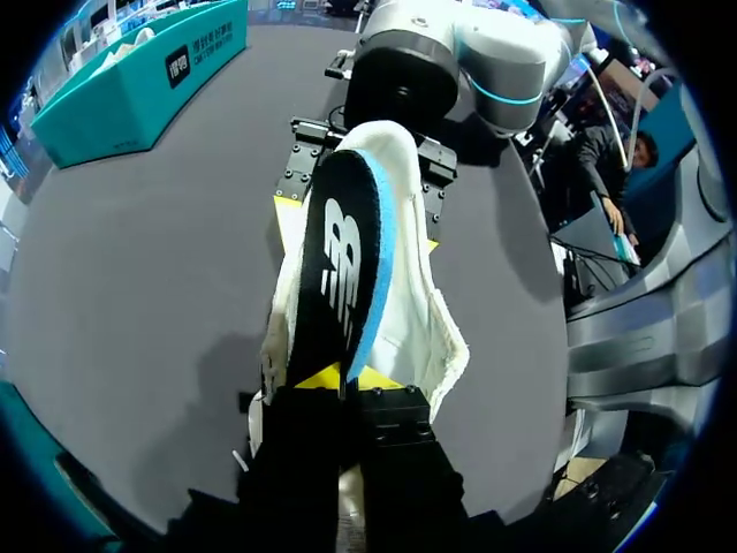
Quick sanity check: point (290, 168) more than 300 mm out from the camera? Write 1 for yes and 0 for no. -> 0
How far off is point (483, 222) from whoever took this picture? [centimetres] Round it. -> Its depth is about 27 cm.
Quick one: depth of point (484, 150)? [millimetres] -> I'd estimate 340 mm.
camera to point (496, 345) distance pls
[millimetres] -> Point (496, 345) sits about 225 mm away.
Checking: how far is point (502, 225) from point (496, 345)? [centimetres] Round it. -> 16 cm or so.
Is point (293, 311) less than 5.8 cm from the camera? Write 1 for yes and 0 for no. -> 0
